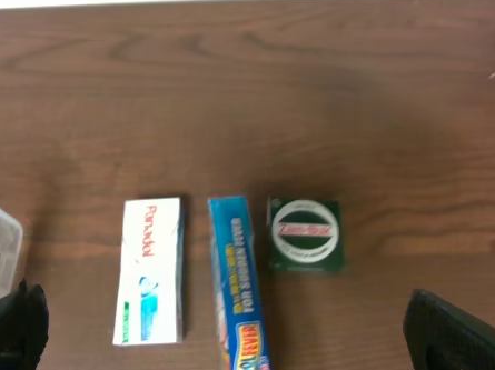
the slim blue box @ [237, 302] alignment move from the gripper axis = right 0.2 inches, down 3.1 inches
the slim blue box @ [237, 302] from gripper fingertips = 4.8 inches
